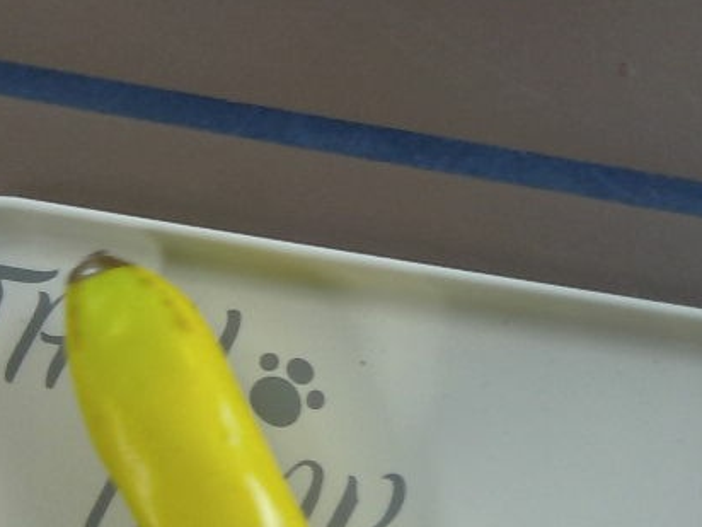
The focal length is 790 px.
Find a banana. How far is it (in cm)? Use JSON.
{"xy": [178, 439], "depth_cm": 17.6}
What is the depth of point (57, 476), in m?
0.21
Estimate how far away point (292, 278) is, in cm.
21.4
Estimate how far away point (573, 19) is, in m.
0.23
